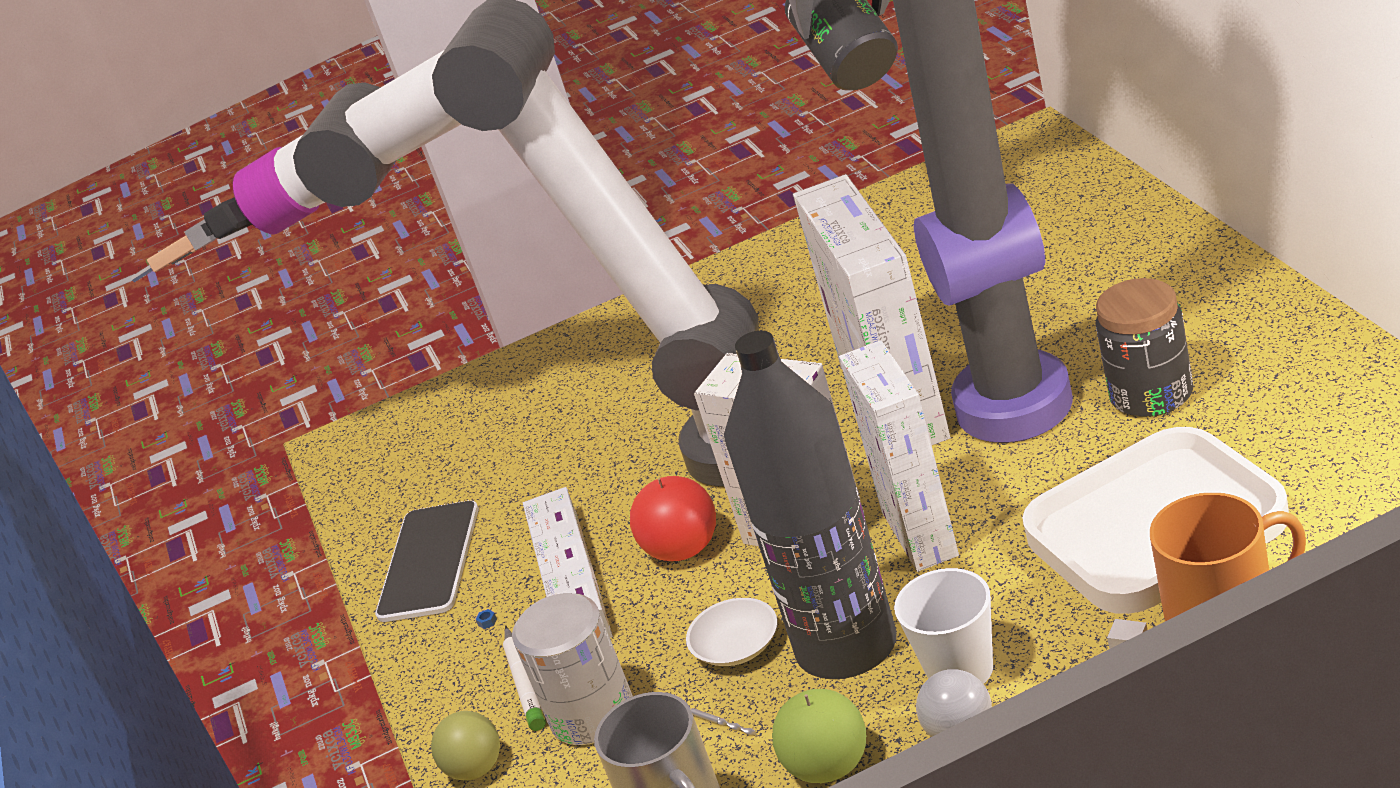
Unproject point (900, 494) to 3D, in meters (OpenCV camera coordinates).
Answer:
(0.168, 0.084, 1.662)

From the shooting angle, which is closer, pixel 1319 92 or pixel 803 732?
pixel 803 732

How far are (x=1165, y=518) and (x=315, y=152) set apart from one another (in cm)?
82.8

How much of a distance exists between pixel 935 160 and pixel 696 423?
0.370m

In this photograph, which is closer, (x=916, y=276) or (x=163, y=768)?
(x=163, y=768)

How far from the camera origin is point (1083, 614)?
161.3 cm

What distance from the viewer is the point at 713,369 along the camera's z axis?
1.805 metres

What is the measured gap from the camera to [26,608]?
1.607 m

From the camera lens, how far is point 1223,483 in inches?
66.63

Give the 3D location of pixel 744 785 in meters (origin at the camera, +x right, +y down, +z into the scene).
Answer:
(0.035, 0.308, 1.558)

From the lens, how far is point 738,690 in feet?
5.408

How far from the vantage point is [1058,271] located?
6.654 ft

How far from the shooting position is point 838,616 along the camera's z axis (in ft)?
5.211

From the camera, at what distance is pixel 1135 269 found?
6.542ft

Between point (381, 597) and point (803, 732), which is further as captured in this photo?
point (381, 597)

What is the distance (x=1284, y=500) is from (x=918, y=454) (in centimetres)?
30.1

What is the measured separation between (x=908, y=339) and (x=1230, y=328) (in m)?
0.327

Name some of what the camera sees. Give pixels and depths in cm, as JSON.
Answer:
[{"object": "jar", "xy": [1143, 347], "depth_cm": 174.6}]
